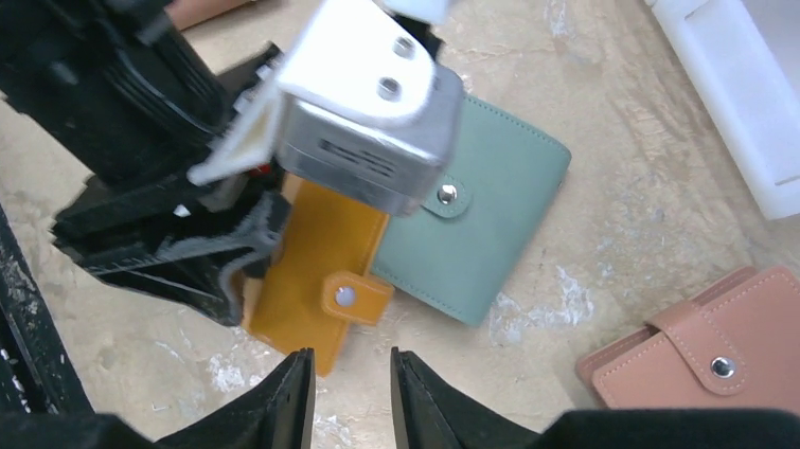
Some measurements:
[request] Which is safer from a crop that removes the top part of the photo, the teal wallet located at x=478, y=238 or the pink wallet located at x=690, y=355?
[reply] the pink wallet
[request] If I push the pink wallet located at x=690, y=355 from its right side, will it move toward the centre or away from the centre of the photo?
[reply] toward the centre
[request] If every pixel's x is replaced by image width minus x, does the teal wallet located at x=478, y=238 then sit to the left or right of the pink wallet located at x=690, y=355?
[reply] right
